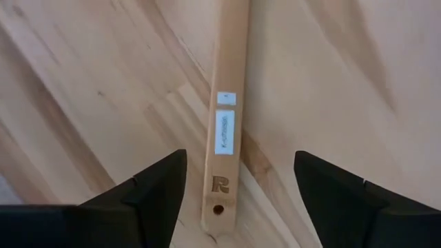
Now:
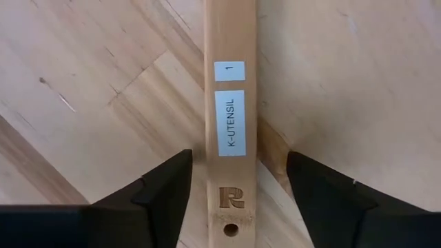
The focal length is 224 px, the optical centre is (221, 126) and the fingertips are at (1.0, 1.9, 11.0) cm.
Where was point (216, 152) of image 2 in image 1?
[213, 150]
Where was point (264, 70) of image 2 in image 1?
[247, 100]
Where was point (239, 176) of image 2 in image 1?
[227, 169]
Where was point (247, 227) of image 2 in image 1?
[230, 208]
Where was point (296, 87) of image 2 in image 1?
[268, 112]
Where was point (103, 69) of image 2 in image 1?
[144, 90]
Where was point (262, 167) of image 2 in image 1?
[243, 166]
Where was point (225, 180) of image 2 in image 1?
[217, 171]
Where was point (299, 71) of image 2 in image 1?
[268, 103]
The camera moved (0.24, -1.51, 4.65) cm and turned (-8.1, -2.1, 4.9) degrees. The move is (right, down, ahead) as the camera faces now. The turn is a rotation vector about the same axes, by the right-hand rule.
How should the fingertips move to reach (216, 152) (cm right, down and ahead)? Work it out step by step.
Same point in image 1: (213, 150)
Lens distortion: small
Corrected for the turn = (213, 150) rotated by (8.1, 2.1, -4.9) degrees = (222, 119)
Disparity in y = 119 - 152 = -33 px
Pixels from centre = 119 - 126 = -7 px
Depth = (focal length × move down - pixels from centre × move ahead) / disparity = (224 × (-1.51) - (-7) × 4.65) / (-33) = (-338.24 - (-32.55)) / (-33) = -305.69 / (-33) = 9.3 cm
Right of the camera = (x - centre x) × depth / focal length = (216 - 221) × 9.3 / 224 = -0.2 cm
Down from the camera = (y - centre y) × depth / focal length = (152 - 126) × 9.3 / 224 = 1.1 cm
Offset = (right, down, depth) - fingertips = (-0.2, 1.1, 9.3) - (1.0, 1.9, 11.0) = (-1.2, -0.8, -1.7) cm
Between the fingers? maybe
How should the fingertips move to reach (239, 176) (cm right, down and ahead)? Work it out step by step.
Same point in image 1: (227, 169)
Lens distortion: small
Corrected for the turn = (227, 169) rotated by (8.1, 2.1, -4.9) degrees = (237, 136)
Disparity in y = 136 - 176 = -40 px
Pixels from centre = 136 - 126 = 10 px
Depth = (focal length × move down - pixels from centre × move ahead) / disparity = (224 × (-1.51) - 10 × 4.65) / (-40) = (-338.24 - 46.5) / (-40) = -384.74 / (-40) = 9.6 cm
Right of the camera = (x - centre x) × depth / focal length = (239 - 221) × 9.6 / 224 = 0.8 cm
Down from the camera = (y - centre y) × depth / focal length = (176 - 126) × 9.6 / 224 = 2.1 cm
Offset = (right, down, depth) - fingertips = (0.8, 2.1, 9.6) - (1.0, 1.9, 11.0) = (-0.2, 0.2, -1.4) cm
Between the fingers? yes
